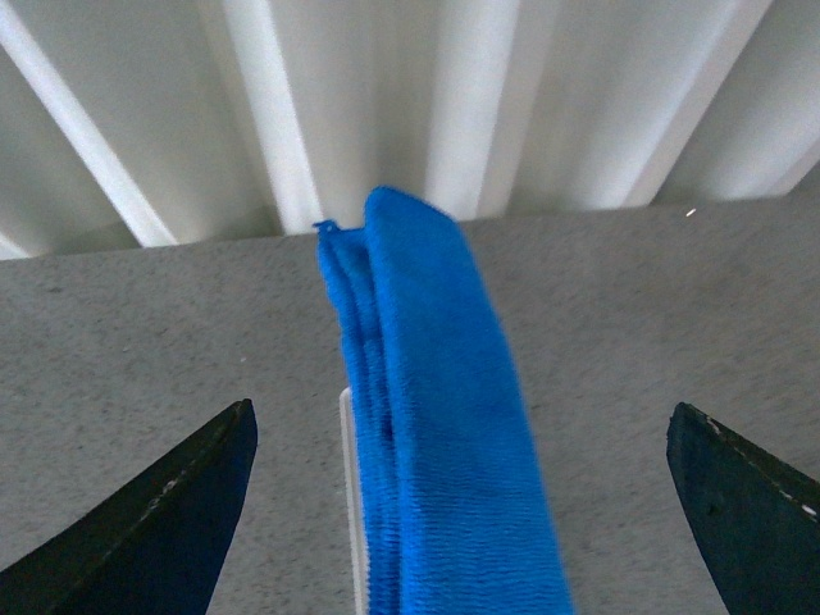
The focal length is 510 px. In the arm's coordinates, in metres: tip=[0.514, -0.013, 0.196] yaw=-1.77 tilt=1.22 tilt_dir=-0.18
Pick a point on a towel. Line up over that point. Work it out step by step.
Towel: pixel (459, 532)
Going straight down, the gripper lands at: (436, 570)
Gap right in the picture ≈ 0.010 m
Gap up in the picture ≈ 0.016 m
Picture right, in the arm's axes = (cos(yaw), sin(yaw)) = (cos(-1.77), sin(-1.77)) = (-0.198, -0.980)
Picture up, in the arm's axes = (-sin(yaw), cos(yaw)) = (0.980, -0.198)
Move = gap right * picture right + gap up * picture up = 0.010 * (-0.198, -0.980) + 0.016 * (0.980, -0.198) = (0.014, -0.013) m
New position = tip + move = (0.514, -0.013) + (0.014, -0.013) = (0.528, -0.026) m
Length of the move = sqrt(0.014^2 + (-0.013)^2) = 0.019 m
Already lined up (within 0.02 m)? 0.019 < 0.02, so yes
